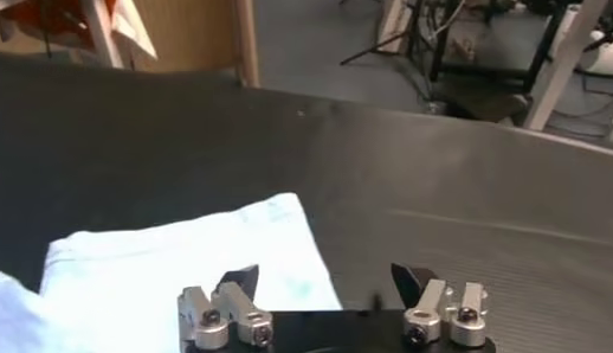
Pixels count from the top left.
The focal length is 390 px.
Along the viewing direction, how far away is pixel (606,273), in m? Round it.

0.25

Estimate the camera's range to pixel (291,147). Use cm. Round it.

33

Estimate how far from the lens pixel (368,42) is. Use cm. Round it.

248

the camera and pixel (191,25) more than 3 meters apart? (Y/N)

N

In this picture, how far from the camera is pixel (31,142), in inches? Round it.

13

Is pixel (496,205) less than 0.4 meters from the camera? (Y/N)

Y

